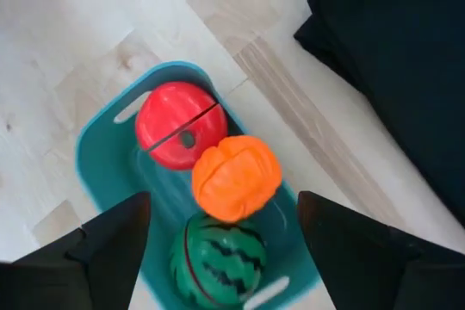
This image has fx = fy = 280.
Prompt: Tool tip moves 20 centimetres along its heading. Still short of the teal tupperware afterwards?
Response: no

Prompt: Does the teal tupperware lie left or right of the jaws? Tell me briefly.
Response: The side of the gripper that the teal tupperware is on is the left.

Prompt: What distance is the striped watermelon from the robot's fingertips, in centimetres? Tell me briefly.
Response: From the fingertips, the distance to the striped watermelon comes to 6.3 centimetres.

